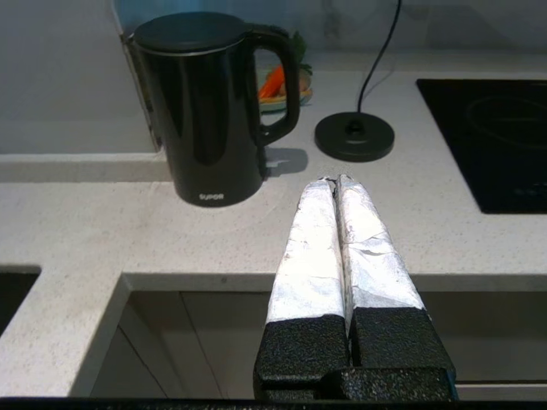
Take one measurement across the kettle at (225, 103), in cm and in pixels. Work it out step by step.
True size ≈ 19.1 cm
Edge pixels: (153, 121), (299, 85)
Size in the image = √((299 - 153)² + (121 - 85)²) = 150 px
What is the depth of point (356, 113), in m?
0.691
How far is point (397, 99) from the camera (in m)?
0.759
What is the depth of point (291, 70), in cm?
46.0
